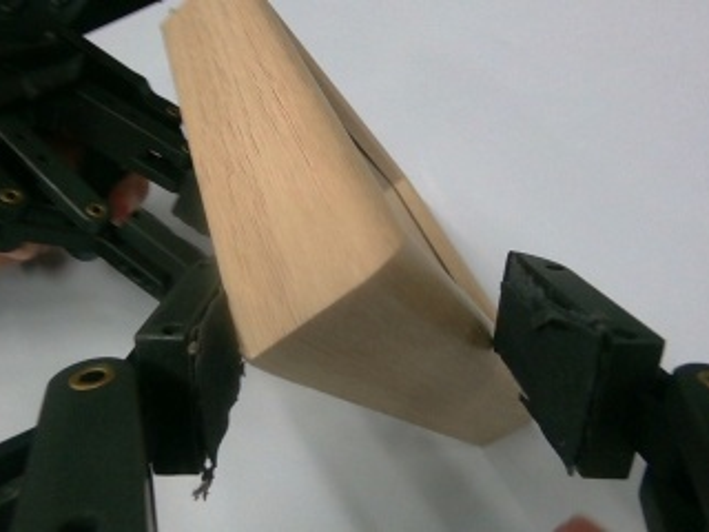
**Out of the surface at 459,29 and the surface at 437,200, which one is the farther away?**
surface at 459,29

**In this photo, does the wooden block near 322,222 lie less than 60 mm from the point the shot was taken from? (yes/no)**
no

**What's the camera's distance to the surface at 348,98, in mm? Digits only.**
289

